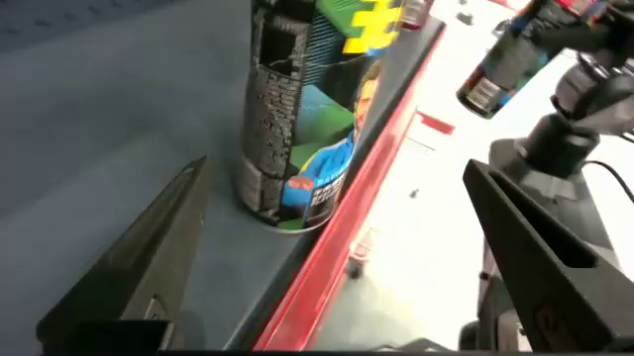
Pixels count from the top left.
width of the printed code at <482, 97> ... 3.3 centimetres
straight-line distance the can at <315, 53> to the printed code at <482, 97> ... 37.8 centimetres
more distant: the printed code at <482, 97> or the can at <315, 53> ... the printed code
